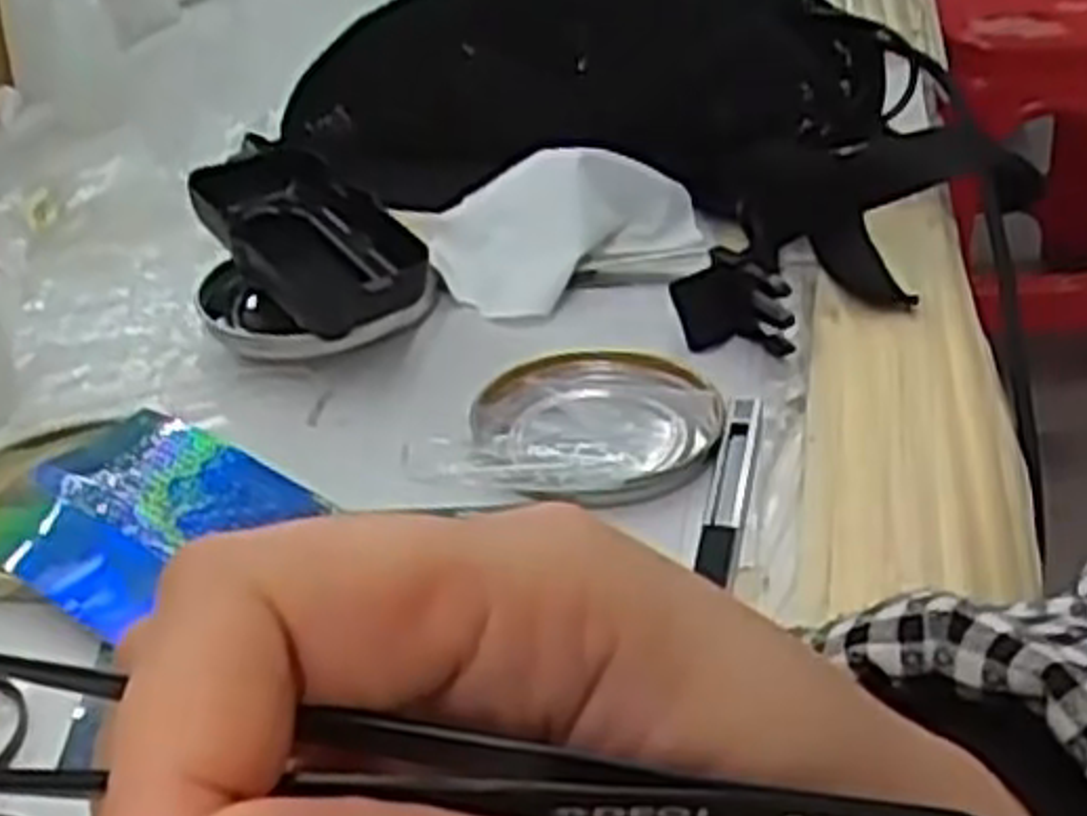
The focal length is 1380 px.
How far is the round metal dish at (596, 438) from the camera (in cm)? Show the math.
Edges: (468, 425), (726, 425)
True size ≈ 8.2 cm
Size in pixels = 726 - 468 = 258 px
Depth = focal length * true size / size in pixels = 1380 * 8.2 / 258 = 43.9 cm
